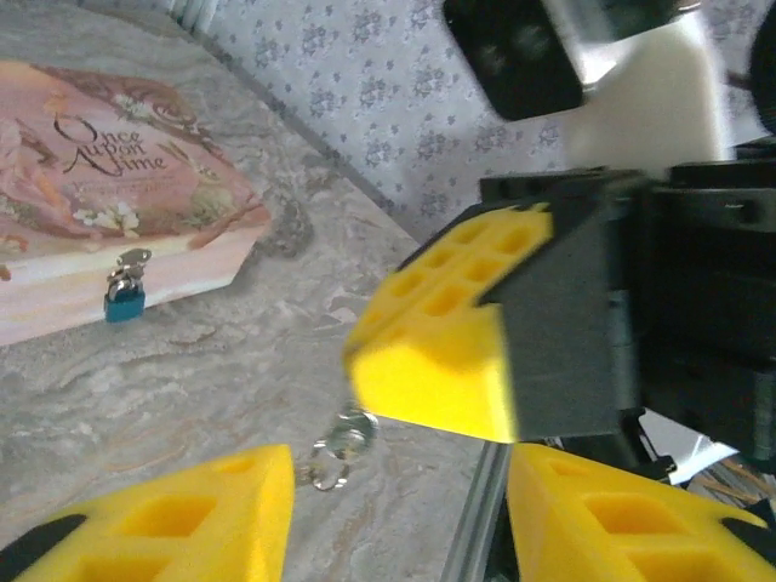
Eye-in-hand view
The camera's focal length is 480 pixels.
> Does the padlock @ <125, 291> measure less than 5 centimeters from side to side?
Yes
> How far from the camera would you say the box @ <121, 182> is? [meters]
About 0.327 meters
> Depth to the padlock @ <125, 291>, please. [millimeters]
About 322 millimeters
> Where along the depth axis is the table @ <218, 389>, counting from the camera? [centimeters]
About 36.7 centimeters
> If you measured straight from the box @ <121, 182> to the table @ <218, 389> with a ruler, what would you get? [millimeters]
About 166 millimeters
